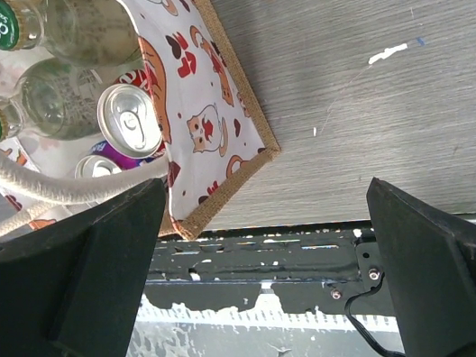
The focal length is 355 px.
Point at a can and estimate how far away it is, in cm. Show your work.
Position in the image: (131, 119)
Opposite edges: (116, 85), (139, 159)
Size in pixels = sqrt((139 - 116)^2 + (159 - 85)^2) = 77 px
Real size ≈ 5.3 cm
Depth = focal length * real size / size in pixels = 355 * 5.3 / 77 = 24.4 cm
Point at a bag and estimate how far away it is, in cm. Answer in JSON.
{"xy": [225, 77], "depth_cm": 29.8}
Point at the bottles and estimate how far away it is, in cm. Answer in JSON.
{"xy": [54, 96], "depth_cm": 24.1}
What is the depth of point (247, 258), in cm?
40.4
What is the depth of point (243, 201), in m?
0.378
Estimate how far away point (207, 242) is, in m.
0.413
